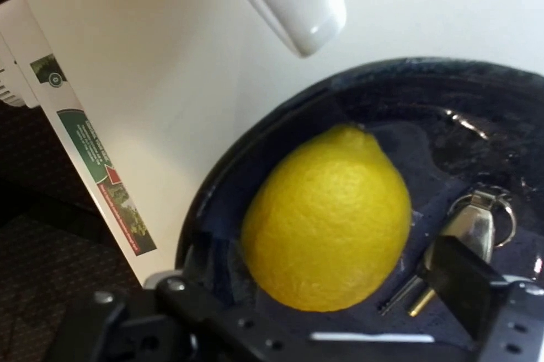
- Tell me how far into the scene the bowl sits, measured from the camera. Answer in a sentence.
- The depth of the bowl is 153 millimetres.
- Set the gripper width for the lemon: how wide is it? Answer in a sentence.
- The width across the lemon works out to 66 millimetres.
